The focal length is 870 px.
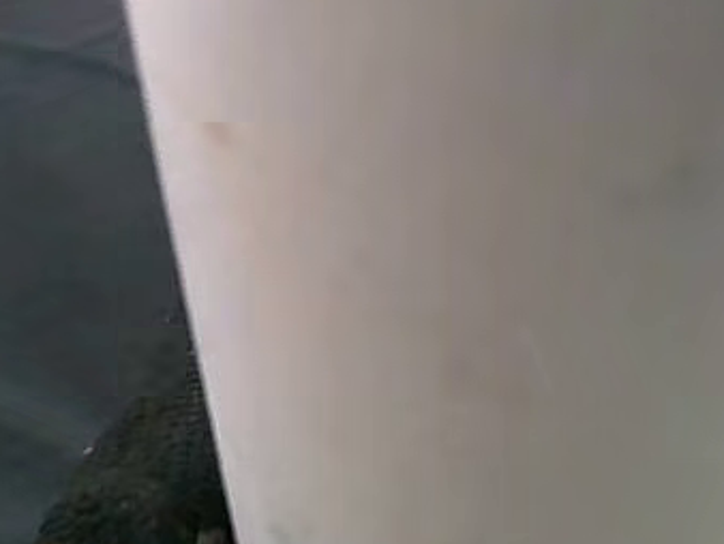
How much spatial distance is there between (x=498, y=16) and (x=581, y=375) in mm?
23

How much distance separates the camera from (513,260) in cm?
4.9

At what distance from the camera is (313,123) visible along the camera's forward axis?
48mm

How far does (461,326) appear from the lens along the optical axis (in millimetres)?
52

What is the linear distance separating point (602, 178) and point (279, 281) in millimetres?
21

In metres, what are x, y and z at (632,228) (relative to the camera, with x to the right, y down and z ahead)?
(0.015, -0.002, 0.047)

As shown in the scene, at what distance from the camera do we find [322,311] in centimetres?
5.4

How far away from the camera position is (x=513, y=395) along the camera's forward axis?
54 millimetres

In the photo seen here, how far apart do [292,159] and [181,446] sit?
0.026 m

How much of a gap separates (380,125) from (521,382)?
0.060ft

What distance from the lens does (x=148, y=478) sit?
63 mm

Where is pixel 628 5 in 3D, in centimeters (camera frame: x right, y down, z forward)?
(1.3, -1.3, 4.1)

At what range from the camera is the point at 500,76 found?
0.143 feet

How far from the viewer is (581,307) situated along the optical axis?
5.0 centimetres

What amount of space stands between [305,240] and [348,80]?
0.036 ft

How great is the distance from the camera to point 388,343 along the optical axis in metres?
0.054

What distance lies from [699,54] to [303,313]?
0.091 ft

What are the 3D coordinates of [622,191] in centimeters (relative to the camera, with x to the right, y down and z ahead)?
(1.4, -0.4, 4.6)
